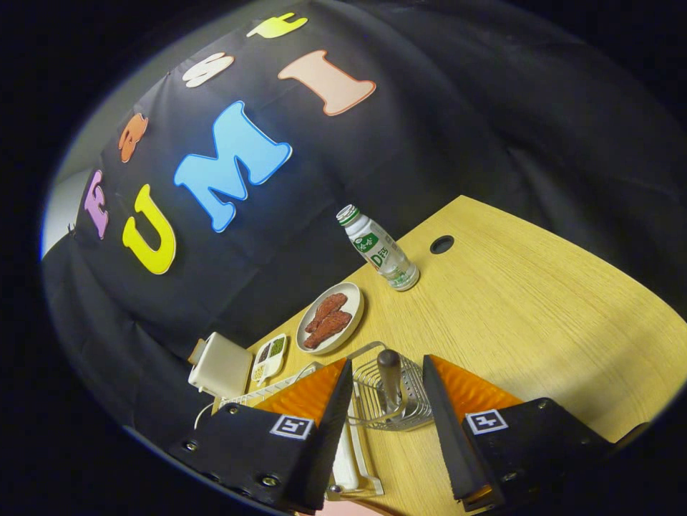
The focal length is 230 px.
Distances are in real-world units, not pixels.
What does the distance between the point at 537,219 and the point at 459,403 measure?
0.746 meters

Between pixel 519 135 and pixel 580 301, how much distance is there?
1.824 ft

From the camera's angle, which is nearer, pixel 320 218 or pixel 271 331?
pixel 320 218

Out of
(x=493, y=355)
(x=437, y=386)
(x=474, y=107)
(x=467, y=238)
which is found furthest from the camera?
(x=474, y=107)

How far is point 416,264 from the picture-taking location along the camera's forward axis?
437 millimetres

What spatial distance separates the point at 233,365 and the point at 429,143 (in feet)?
2.860

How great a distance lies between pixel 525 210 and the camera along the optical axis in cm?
57.0

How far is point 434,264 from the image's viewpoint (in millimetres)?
396

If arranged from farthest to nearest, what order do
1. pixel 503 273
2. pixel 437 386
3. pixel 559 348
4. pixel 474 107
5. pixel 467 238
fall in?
pixel 474 107
pixel 467 238
pixel 503 273
pixel 559 348
pixel 437 386

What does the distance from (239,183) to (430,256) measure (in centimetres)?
53.9

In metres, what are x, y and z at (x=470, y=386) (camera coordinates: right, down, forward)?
(0.059, 0.073, 0.086)

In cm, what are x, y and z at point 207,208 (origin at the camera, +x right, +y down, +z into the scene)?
(-41.1, -16.9, 60.2)

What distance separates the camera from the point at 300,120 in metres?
0.513

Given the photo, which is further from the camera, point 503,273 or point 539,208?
point 539,208

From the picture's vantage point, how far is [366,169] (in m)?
0.555

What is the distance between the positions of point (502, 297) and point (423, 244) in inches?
10.26

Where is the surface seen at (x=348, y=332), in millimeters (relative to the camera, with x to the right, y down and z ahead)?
(6, 149, 395)

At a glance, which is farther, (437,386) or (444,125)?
(444,125)

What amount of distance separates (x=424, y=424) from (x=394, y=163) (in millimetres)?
608

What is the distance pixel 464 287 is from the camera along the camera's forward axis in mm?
302

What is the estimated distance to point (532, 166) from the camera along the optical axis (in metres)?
0.446

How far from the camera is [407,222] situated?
599 mm

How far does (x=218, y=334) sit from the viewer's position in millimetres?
599
